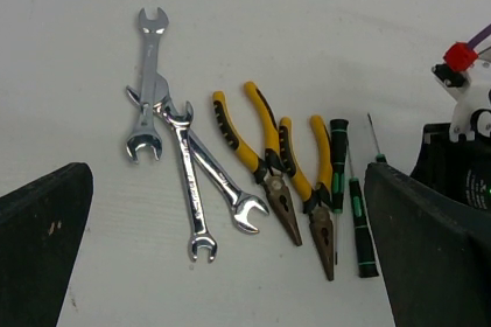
Operator: Find: distance between gripper tips and the pliers near x=268, y=171.
Options: 36 inches | 20 inches | 11 inches
Robot: 11 inches
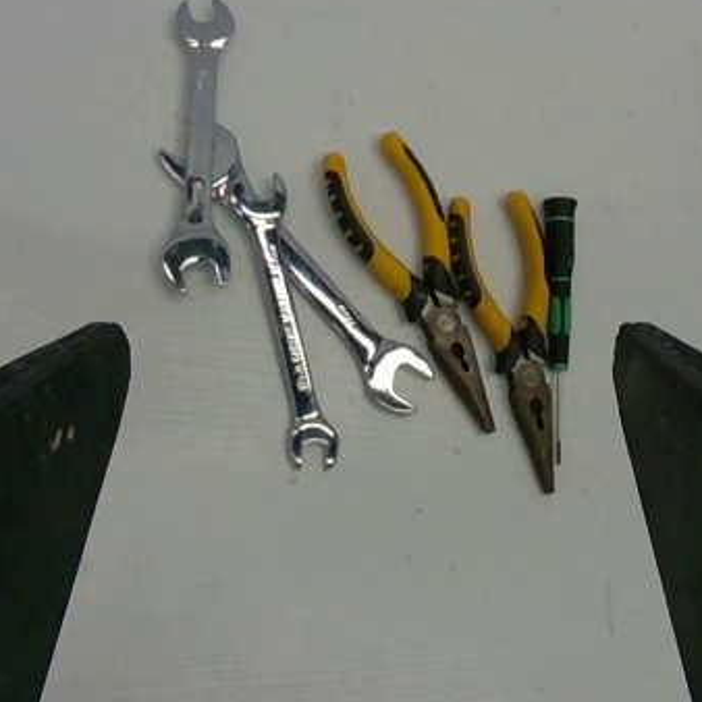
Operator: Find: distance between gripper tips and the pliers near x=428, y=295.
Options: 10 inches | 32 inches | 55 inches | 18 inches
Robot: 10 inches
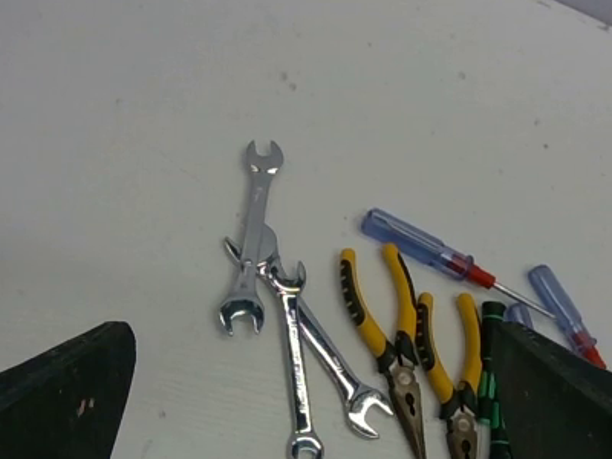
Operator: Find: distance between gripper tips and the pliers near x=393, y=355.
Options: 21 inches | 37 inches | 65 inches | 12 inches
Robot: 12 inches
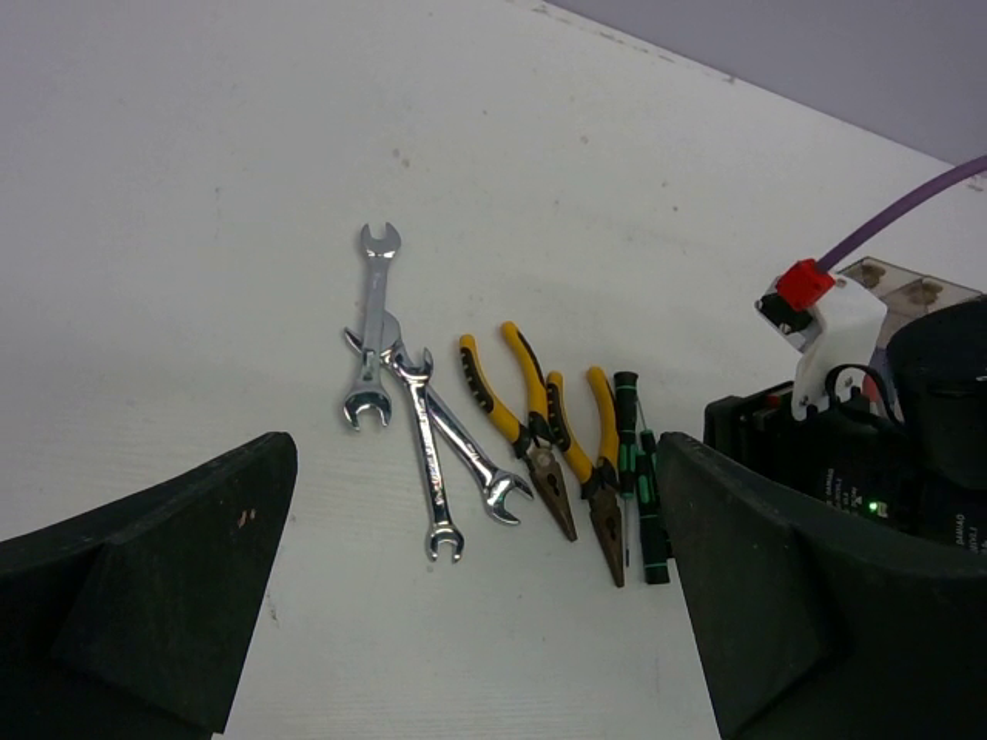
Operator: Find: distance between gripper tips and the pliers near x=532, y=440.
Options: 21 inches | 11 inches
Robot: 11 inches
